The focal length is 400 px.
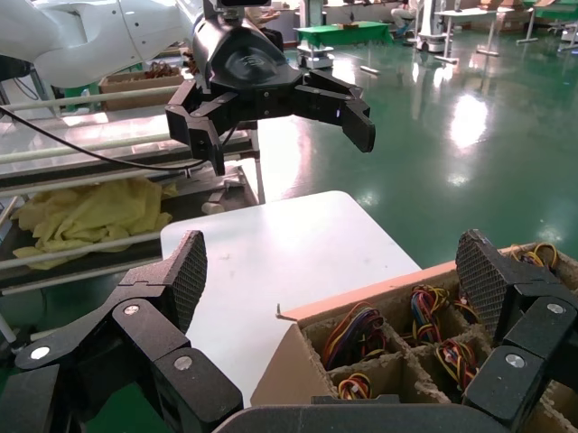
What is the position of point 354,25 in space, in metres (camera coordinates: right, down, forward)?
(0.819, -2.375, 4.876)

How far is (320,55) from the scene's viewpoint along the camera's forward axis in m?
4.885

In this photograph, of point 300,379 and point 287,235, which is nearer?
point 300,379

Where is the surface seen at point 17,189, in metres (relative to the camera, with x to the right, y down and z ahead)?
(-0.875, -0.086, 1.298)

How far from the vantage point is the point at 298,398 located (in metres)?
0.407

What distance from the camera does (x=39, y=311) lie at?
1873mm

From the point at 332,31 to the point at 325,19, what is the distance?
2.417 ft

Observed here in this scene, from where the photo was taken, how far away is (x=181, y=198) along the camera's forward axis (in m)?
1.889

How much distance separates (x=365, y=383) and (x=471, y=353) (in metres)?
0.131

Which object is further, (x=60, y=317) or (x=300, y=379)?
(x=60, y=317)

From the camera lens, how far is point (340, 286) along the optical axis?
860 mm

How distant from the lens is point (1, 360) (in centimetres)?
162.4

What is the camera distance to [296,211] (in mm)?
1135

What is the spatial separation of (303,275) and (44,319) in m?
1.516

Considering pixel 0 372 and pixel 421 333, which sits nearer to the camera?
pixel 421 333

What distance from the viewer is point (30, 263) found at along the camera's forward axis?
4.961 feet

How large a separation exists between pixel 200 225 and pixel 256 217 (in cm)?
15.7

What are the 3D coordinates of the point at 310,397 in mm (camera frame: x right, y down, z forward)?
(22, 181, 391)

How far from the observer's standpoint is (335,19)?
213.41 inches

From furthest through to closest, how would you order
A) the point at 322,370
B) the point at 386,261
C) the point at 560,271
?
the point at 386,261 → the point at 560,271 → the point at 322,370

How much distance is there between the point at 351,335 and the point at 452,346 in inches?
4.24

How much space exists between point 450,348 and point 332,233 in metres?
0.639

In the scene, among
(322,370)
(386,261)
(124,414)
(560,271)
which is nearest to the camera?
(322,370)
